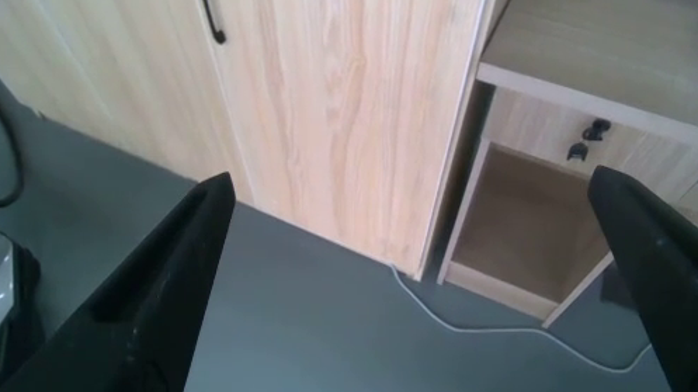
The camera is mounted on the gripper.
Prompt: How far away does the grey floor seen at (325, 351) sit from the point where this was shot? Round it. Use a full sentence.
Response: The grey floor seen at (325, 351) lies at roughly 1.02 meters from the camera.

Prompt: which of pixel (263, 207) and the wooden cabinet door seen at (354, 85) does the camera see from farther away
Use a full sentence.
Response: Of pixel (263, 207) and the wooden cabinet door seen at (354, 85), the more remote from the camera is pixel (263, 207).

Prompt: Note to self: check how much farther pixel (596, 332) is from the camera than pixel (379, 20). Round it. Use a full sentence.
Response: The depth offset of pixel (596, 332) relative to pixel (379, 20) is 0.44 meters.

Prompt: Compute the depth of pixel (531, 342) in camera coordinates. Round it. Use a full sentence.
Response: From the viewpoint of this photo, pixel (531, 342) is 1.03 meters away.

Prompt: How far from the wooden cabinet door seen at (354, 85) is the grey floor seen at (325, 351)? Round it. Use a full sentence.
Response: distance from the grey floor seen at (325, 351) to the wooden cabinet door seen at (354, 85) is roughly 0.61 meters

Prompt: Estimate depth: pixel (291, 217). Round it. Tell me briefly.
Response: Pixel (291, 217) appears at a camera distance of 1.07 meters.

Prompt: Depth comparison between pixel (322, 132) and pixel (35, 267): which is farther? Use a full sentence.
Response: Between pixel (322, 132) and pixel (35, 267), the more distant from the lens is pixel (35, 267).

